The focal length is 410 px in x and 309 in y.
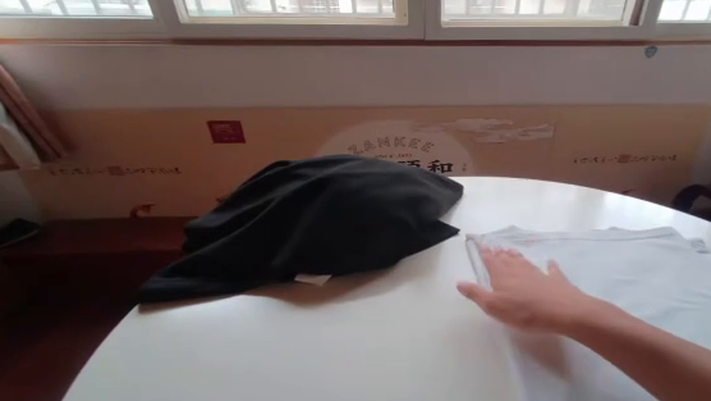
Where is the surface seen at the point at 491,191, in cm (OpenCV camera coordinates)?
(25.1, -2.3, 72.5)

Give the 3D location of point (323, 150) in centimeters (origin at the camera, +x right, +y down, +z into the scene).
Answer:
(-10.5, -23.5, 145.5)

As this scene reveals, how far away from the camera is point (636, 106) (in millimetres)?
1293

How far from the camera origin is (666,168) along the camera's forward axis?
1.440 meters

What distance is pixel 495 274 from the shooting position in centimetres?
41.2

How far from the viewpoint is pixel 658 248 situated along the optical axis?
0.465 meters

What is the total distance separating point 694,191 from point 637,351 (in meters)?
1.368

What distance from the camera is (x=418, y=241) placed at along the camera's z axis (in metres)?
0.532

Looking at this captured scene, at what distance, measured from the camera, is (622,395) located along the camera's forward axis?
12.00 inches

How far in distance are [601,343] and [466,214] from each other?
0.364 meters

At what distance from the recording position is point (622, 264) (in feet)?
1.451

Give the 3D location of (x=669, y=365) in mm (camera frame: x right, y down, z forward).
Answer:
(204, 144, 245)

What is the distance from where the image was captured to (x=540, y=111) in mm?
1340

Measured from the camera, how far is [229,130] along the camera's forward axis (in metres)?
1.439
